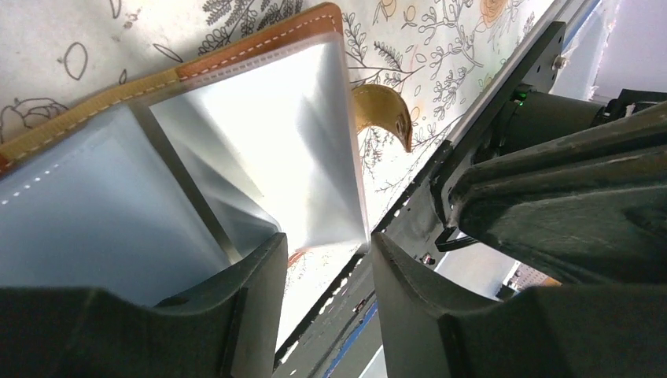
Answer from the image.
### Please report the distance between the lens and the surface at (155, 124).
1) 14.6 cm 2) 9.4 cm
2) 9.4 cm

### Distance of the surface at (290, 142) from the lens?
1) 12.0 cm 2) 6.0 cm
1) 12.0 cm

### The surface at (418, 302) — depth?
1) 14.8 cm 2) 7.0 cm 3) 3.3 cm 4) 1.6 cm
2) 7.0 cm

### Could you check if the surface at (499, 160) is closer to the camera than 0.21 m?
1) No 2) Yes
2) Yes

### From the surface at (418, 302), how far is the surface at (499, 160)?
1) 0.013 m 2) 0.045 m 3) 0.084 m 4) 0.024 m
2) 0.045 m

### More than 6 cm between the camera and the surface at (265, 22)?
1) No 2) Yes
2) Yes

